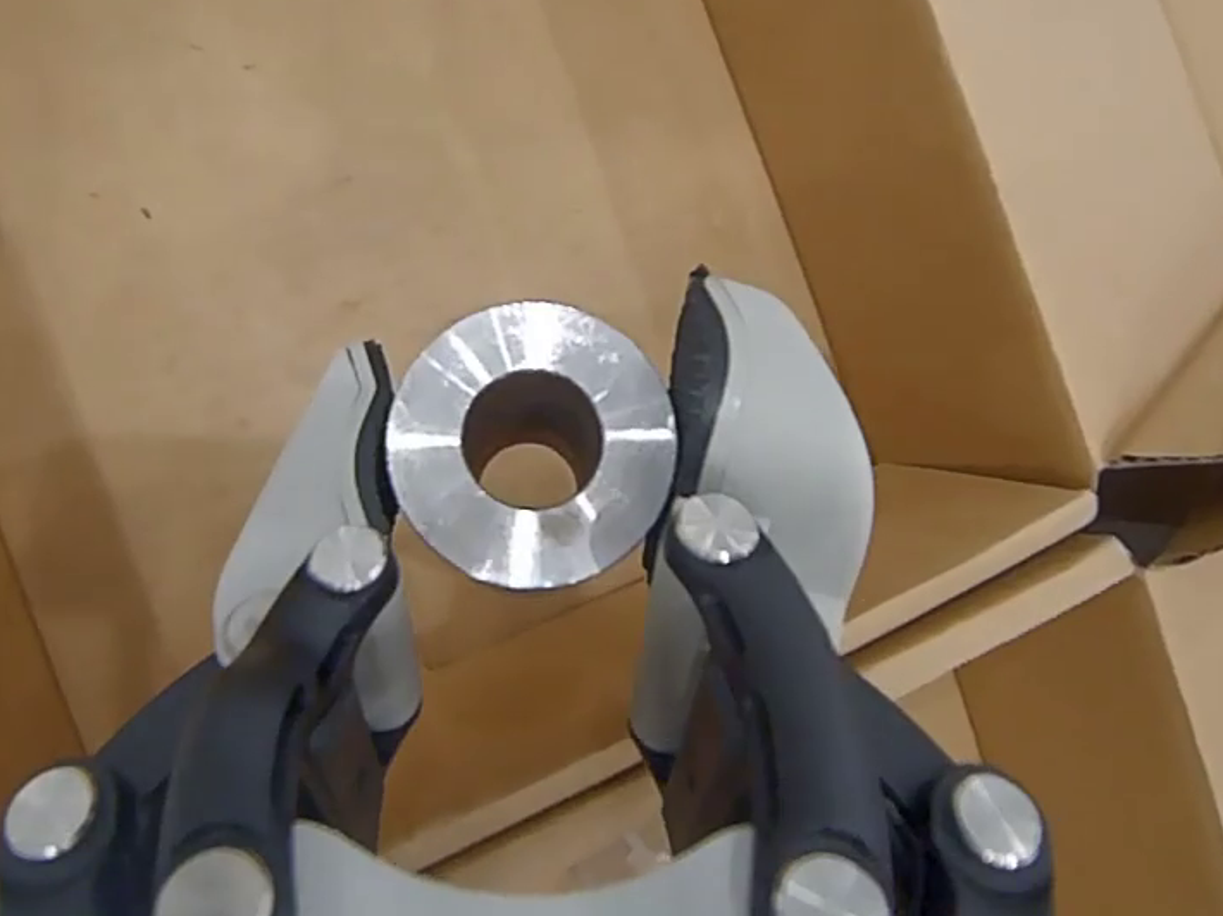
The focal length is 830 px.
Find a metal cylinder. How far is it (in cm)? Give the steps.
Position in the image: (531, 371)
Opposite edges: (431, 343), (634, 547)
Apparent size = √((634 − 431)² + (547 − 343)²) = 288 px
True size ≈ 3.8 cm
Depth = focal length × true size / apparent size = 830 × 3.8 / 288 = 11.0 cm
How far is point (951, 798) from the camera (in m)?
0.069
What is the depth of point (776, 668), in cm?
7.5
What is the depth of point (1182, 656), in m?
0.165
